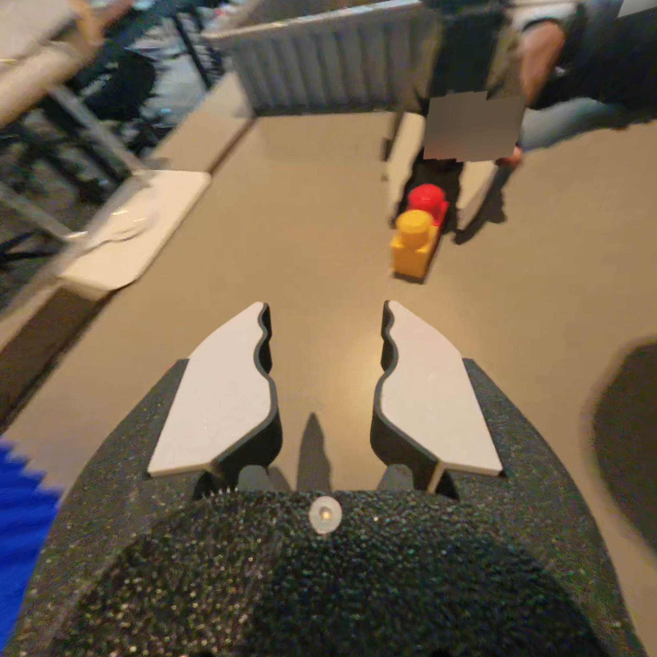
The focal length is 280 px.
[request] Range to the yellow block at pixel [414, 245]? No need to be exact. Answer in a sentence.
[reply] The yellow block at pixel [414, 245] sits about 24 cm away.
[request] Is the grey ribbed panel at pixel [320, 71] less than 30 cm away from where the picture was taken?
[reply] No.
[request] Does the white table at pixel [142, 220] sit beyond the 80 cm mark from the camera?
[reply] No.
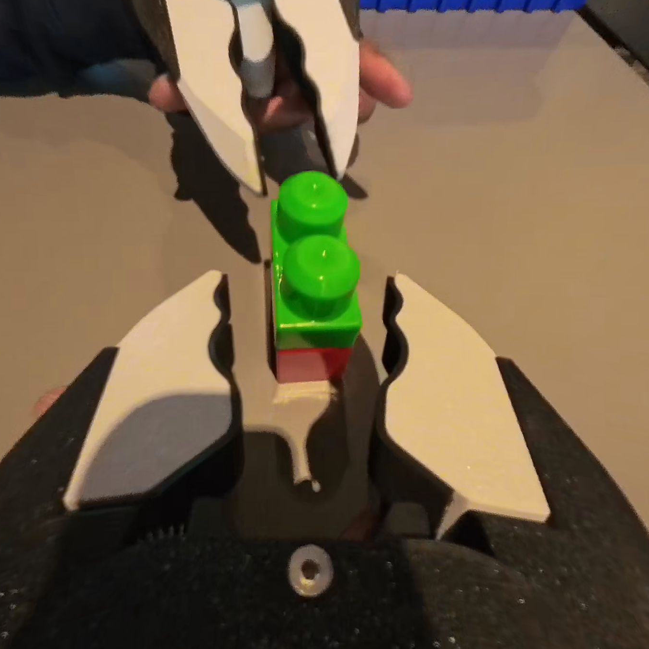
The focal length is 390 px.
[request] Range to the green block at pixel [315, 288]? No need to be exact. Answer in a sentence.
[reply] The green block at pixel [315, 288] sits about 12 cm away.
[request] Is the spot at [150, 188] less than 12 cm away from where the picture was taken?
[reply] No.
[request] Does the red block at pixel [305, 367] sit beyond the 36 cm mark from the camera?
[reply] No.
